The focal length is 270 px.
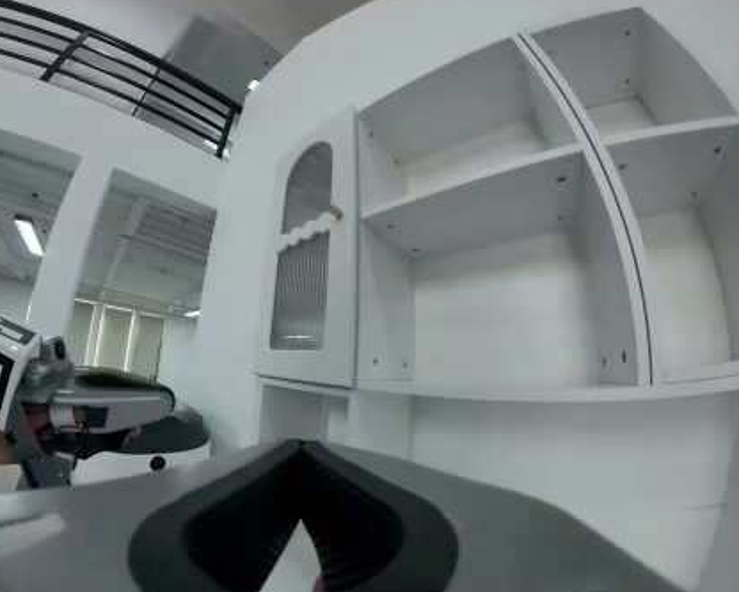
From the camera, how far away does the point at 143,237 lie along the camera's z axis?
6.259ft

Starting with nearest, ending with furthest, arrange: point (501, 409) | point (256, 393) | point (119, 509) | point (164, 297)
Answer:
point (119, 509) < point (501, 409) < point (256, 393) < point (164, 297)

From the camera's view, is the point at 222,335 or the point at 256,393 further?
the point at 222,335

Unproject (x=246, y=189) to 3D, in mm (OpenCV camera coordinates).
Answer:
(-692, -637, 1400)

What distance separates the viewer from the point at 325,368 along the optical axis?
45.9 cm

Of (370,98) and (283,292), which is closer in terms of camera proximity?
(283,292)

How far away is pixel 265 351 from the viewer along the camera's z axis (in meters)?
0.570

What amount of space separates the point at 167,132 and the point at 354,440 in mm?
2077

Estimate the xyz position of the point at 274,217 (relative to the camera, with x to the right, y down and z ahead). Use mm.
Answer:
(-248, -214, 677)

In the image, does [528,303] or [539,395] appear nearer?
[539,395]

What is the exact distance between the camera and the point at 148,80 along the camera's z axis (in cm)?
135.6

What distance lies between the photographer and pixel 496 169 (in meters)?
0.391

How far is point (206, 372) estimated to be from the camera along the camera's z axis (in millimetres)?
1200

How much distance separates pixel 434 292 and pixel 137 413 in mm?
609

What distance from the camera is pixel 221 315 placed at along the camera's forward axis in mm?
1238

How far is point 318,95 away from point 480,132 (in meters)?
0.945

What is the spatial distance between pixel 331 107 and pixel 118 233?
2.241 metres

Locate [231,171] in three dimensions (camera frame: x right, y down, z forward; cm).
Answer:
(-92.5, -90.0, 163.7)

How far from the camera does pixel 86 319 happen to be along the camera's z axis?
3098 mm

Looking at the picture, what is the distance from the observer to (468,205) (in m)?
0.472

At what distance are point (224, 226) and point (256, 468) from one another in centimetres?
170.9

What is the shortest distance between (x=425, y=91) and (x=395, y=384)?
0.622 meters

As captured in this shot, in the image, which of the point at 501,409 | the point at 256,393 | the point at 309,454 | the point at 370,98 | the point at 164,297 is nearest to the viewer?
the point at 309,454
